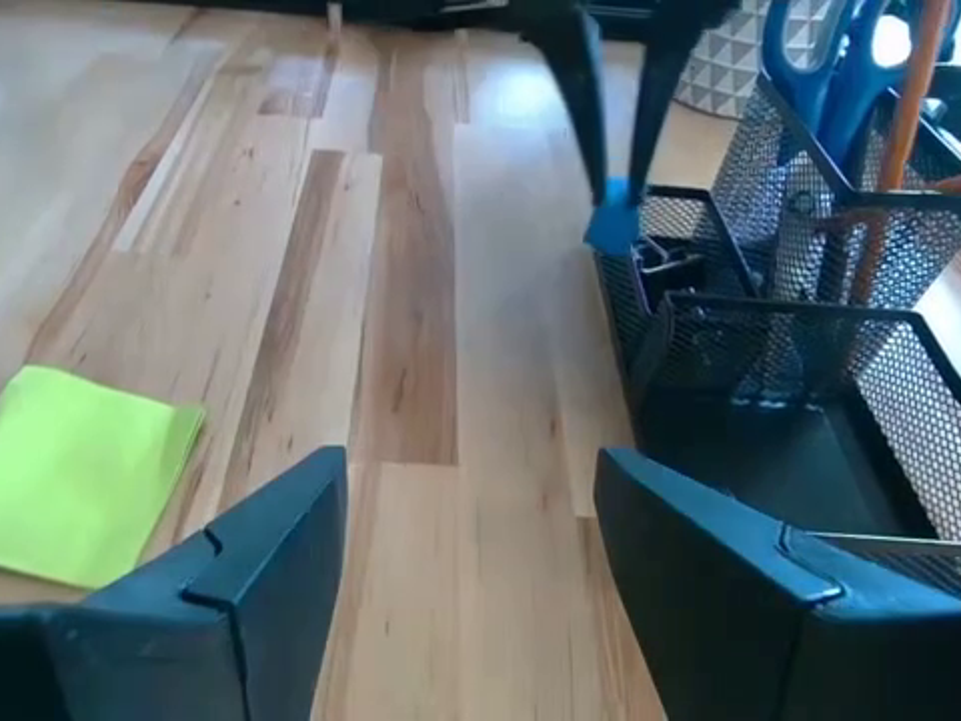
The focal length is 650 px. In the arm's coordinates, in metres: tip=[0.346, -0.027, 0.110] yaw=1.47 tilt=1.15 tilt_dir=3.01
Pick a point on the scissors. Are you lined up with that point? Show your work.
Scissors: pixel (831, 91)
Going straight down, the gripper lands at: (424, 706)
Offset right in the image ≈ 0.157 m
Offset up in the image ≈ 0.199 m
Image right, in the arm's axes = (cos(yaw), sin(yaw)) = (cos(1.47), sin(1.47)) = (0.101, 0.995)
Image up, in the arm's axes = (-sin(yaw), cos(yaw)) = (-0.995, 0.101)
Move = offset right × image right + offset up × image up = 0.157 × (0.101, 0.995) + 0.199 × (-0.995, 0.101) = (-0.182, 0.176) m
Goal = tip + move = (0.346, -0.027) + (-0.182, 0.176) = (0.164, 0.149) m
Length of the move = √((-0.182)² + 0.176²) = 0.253 m
Lined up (within 0.02 m)? 0.253 ≥ 0.02, so no
